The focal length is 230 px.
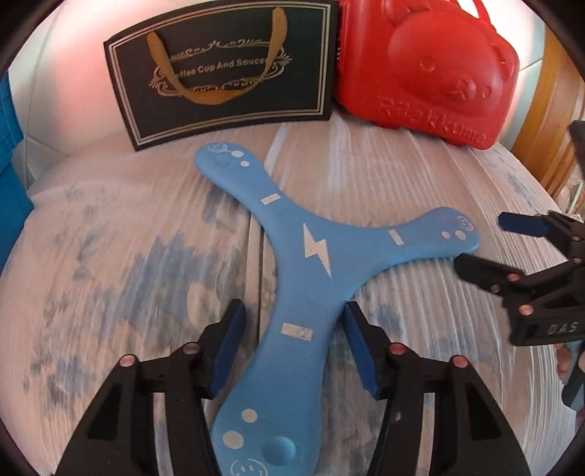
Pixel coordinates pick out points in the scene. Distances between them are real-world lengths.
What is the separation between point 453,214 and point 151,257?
0.242m

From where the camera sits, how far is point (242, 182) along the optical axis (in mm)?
163

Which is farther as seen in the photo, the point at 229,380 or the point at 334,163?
the point at 334,163

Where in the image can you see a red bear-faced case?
(435, 70)

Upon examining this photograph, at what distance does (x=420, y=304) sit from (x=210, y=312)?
0.129 m

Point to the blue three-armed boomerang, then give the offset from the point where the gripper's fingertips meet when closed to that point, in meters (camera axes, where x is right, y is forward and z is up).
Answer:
[311,253], offset (0.012, 0.003, 0.031)

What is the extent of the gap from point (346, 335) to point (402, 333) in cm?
3.6

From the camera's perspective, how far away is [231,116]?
23.2 cm

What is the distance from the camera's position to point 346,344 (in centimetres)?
11.0

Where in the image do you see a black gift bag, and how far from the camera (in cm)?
[223,70], 18.0 cm

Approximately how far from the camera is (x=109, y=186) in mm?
191

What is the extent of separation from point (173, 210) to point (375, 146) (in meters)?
0.219

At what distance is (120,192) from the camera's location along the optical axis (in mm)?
184

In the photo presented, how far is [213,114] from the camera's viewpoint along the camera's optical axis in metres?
0.224

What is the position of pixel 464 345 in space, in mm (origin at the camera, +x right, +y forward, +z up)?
(113, 104, -64)

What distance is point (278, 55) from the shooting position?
17.8 centimetres

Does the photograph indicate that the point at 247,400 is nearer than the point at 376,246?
Yes

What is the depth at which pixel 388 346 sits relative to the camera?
7.9 centimetres

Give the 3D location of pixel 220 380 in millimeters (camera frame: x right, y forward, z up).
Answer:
(-28, 73, -51)

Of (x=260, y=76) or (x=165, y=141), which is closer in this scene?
(x=260, y=76)
